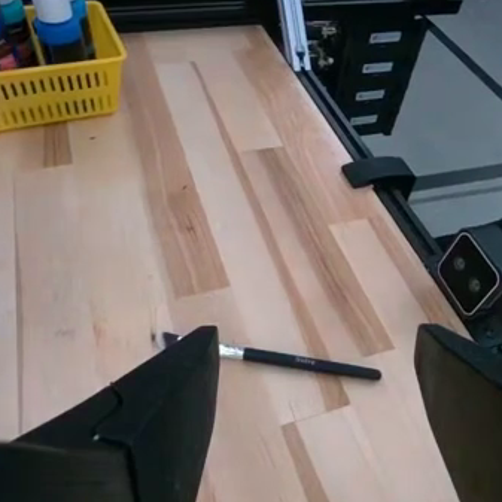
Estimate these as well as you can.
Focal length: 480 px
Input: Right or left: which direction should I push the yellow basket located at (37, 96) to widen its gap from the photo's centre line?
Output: Left
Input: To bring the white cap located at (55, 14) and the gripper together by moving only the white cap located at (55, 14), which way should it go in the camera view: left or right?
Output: Right
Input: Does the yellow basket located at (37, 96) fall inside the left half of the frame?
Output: Yes
